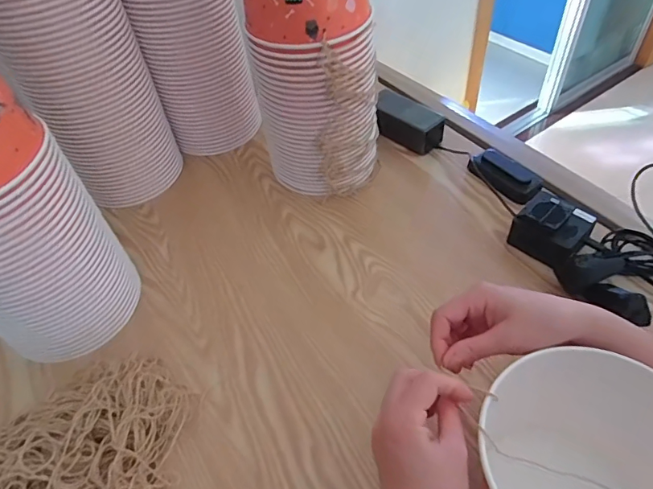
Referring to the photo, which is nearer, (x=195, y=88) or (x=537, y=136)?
(x=195, y=88)

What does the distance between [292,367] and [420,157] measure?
39.7 cm

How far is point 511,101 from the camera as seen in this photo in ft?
7.091

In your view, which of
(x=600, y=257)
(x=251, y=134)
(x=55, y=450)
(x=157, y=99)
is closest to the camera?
(x=55, y=450)

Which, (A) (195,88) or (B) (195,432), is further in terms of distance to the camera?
(A) (195,88)

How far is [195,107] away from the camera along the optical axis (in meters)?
0.726

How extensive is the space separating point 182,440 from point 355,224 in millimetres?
343

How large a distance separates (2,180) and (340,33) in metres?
0.366

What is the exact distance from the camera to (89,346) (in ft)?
1.774

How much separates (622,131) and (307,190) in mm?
1835

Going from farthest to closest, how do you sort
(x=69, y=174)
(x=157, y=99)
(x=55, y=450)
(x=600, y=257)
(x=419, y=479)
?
1. (x=157, y=99)
2. (x=600, y=257)
3. (x=69, y=174)
4. (x=55, y=450)
5. (x=419, y=479)

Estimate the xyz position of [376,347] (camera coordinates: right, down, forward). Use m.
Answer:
(0.057, 0.116, 0.525)

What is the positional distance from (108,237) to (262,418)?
0.275 m

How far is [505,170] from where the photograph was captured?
0.661 meters

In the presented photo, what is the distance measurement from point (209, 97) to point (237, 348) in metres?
0.406

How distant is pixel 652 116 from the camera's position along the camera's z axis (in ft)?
6.543

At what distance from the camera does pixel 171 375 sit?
0.512 meters

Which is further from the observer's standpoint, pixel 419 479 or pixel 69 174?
pixel 69 174

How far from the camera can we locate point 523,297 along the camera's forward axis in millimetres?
383

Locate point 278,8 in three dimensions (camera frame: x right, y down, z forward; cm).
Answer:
(-5.2, -25.5, 50.1)

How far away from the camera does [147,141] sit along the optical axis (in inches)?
26.26

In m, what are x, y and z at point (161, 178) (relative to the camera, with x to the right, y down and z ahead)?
(-0.252, -0.100, 0.707)

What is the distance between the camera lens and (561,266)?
55.7 centimetres
